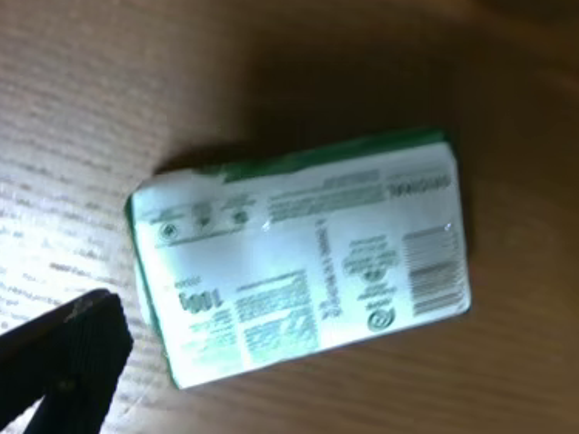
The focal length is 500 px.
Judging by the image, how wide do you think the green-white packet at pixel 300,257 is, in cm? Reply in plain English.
The green-white packet at pixel 300,257 has a width of 5.6cm.

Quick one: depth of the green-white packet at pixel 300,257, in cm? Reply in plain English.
The estimated depth of the green-white packet at pixel 300,257 from the camera is 13.4cm.

